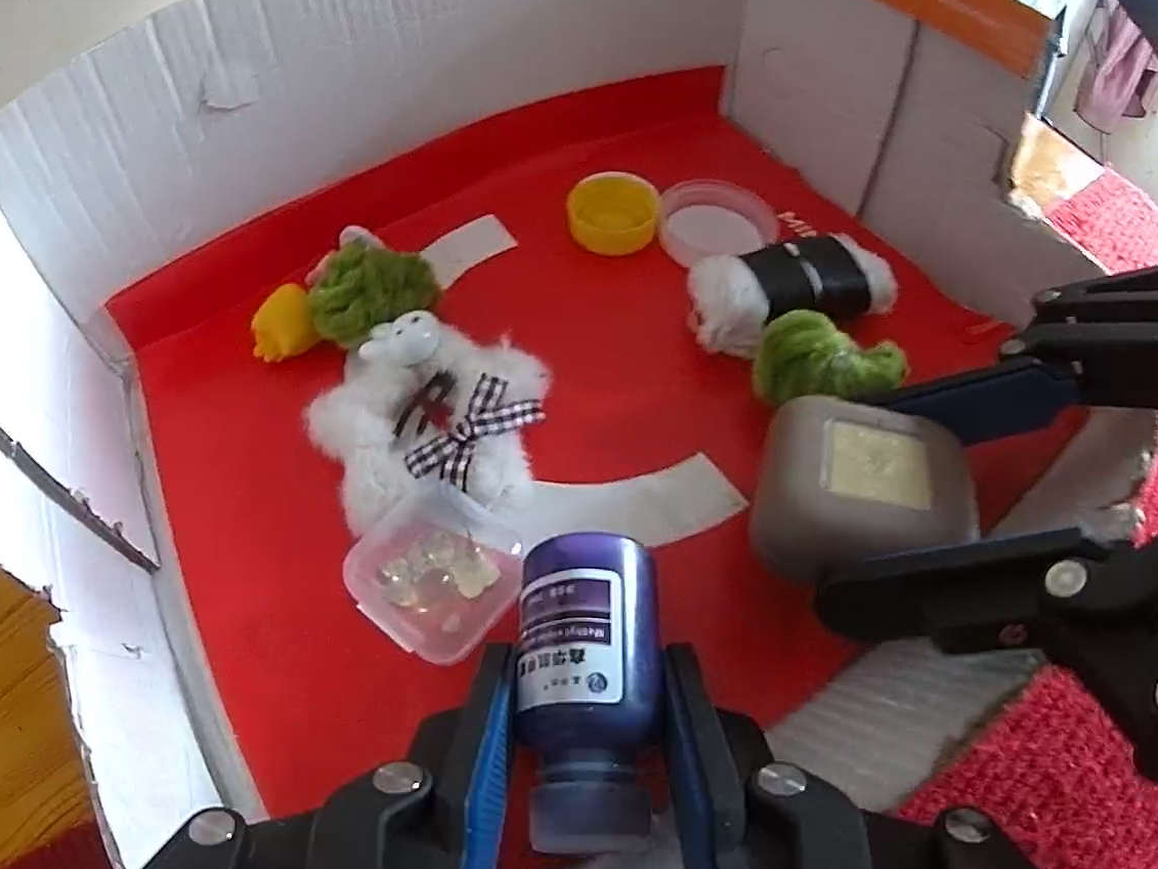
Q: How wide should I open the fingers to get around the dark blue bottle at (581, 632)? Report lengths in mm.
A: 26 mm
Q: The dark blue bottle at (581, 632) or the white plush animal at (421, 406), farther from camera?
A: the white plush animal
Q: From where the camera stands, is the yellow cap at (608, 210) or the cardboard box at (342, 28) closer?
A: the cardboard box
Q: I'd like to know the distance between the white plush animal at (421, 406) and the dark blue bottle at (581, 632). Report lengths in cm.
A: 7.7 cm
